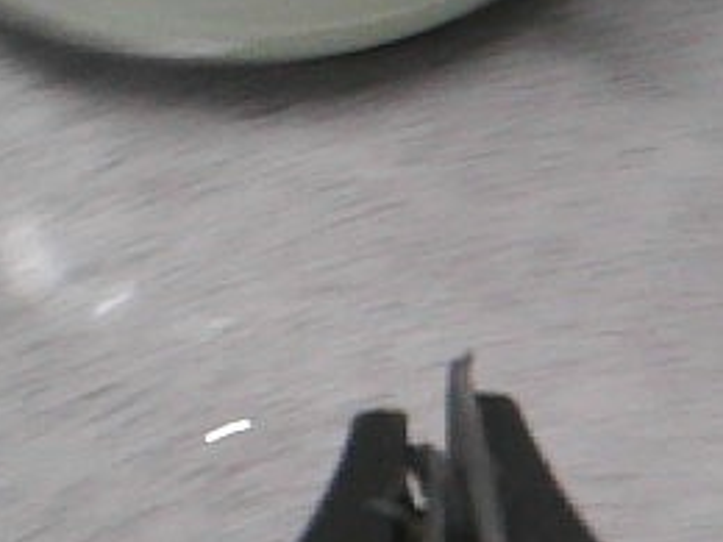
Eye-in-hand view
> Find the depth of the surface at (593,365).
Around 13.4 inches.
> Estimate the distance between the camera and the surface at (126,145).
Approximately 14.3 inches.
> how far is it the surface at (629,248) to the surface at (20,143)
Close to 6.4 inches.
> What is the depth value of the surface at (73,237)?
Close to 13.7 inches.
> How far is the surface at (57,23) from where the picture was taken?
Roughly 13.6 inches.
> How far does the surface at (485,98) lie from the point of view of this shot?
Roughly 14.9 inches from the viewpoint.
